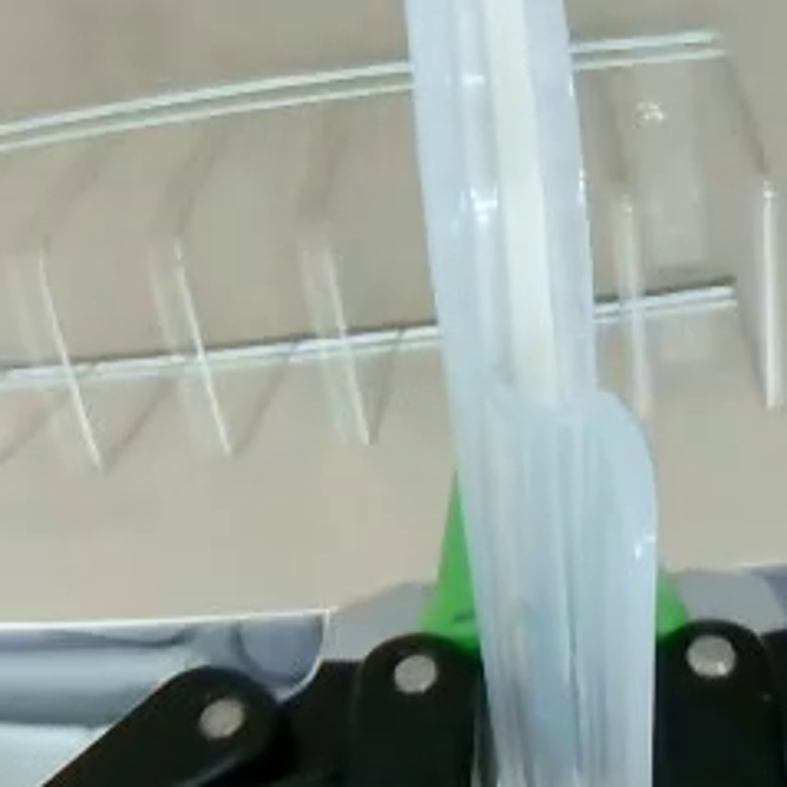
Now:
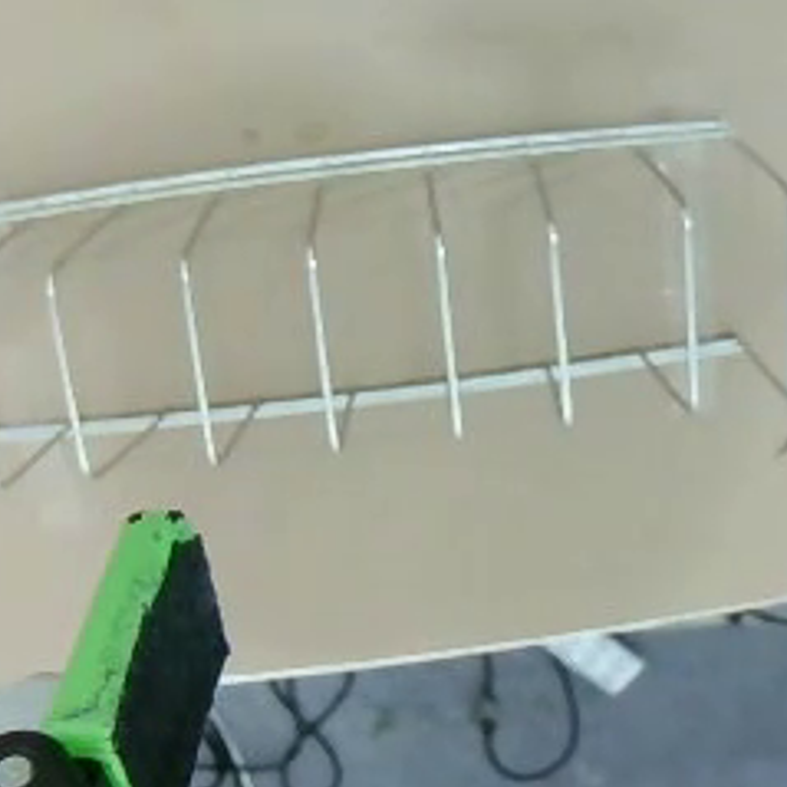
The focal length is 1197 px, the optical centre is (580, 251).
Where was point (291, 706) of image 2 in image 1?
hidden
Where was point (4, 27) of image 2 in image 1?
out of view
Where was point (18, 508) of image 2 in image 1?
out of view
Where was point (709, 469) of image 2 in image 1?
[703, 426]
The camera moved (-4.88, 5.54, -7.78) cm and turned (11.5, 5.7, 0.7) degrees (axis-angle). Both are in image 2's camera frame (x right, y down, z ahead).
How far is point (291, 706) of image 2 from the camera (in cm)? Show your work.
Match in image 1: hidden, so can't triangulate
Estimated depth ≈ 147.3 cm
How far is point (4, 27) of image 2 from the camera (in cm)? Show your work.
Match in image 1: out of view, so can't triangulate
Estimated depth ≈ 40.5 cm
